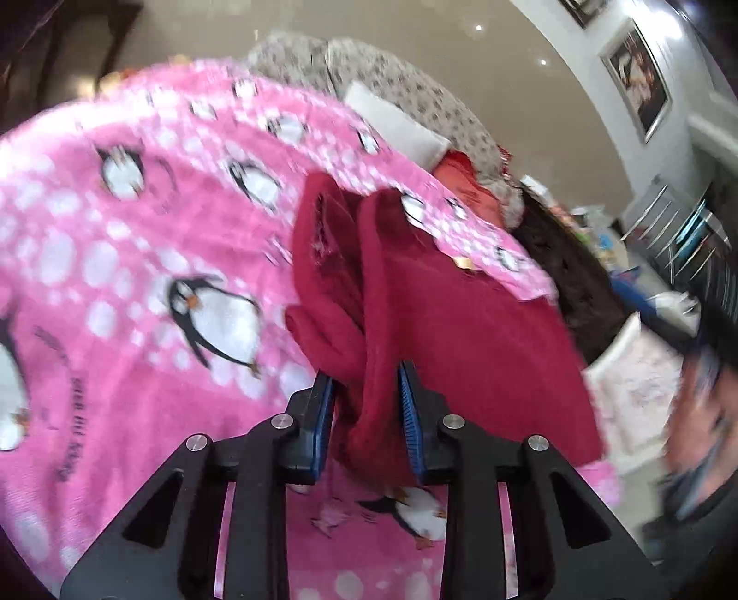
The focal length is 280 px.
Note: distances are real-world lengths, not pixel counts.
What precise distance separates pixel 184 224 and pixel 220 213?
0.032 metres

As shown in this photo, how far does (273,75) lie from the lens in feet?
2.299

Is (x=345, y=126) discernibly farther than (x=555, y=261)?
No

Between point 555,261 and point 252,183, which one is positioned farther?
point 555,261

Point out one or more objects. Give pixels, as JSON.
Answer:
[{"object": "bunched red garment", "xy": [461, 333]}]

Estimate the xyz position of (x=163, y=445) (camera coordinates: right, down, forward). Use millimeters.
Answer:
(-71, 51, 72)

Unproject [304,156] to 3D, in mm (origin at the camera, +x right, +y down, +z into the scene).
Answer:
(-69, -166, 289)

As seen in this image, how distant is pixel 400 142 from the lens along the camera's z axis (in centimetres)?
83.8

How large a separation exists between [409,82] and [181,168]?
1043 millimetres

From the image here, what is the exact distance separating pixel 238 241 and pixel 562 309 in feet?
4.286

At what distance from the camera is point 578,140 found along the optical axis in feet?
3.993

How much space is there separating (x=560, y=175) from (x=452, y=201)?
5.357 ft

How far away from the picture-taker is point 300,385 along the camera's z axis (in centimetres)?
13.3

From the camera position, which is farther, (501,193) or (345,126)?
(501,193)

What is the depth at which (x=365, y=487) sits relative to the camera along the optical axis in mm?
110

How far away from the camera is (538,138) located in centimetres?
124.1

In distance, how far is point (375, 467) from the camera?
106 millimetres

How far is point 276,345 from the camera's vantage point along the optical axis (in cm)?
13.8
